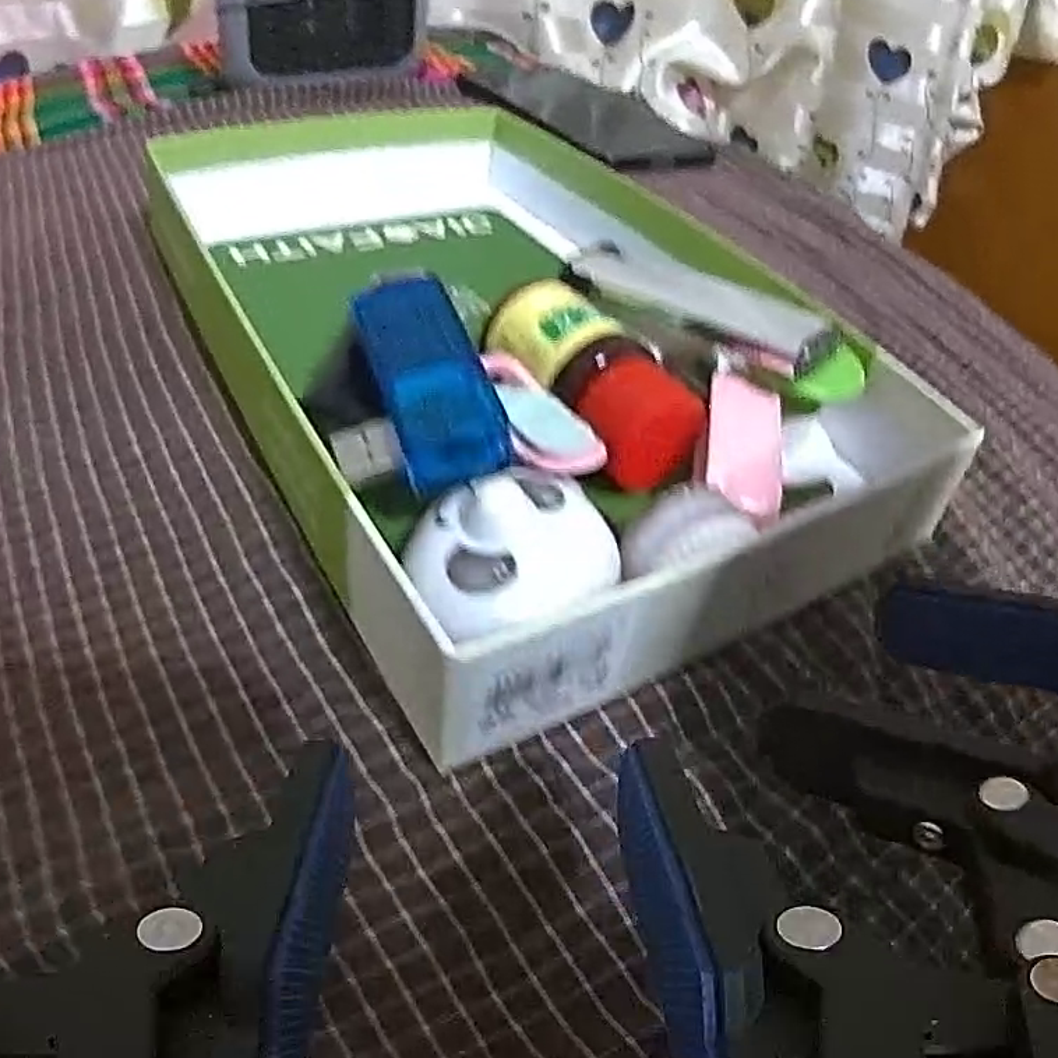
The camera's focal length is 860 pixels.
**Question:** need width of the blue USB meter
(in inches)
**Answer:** Around 0.9 inches, I'd say.

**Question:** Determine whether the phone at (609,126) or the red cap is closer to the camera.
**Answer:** The red cap is closest.

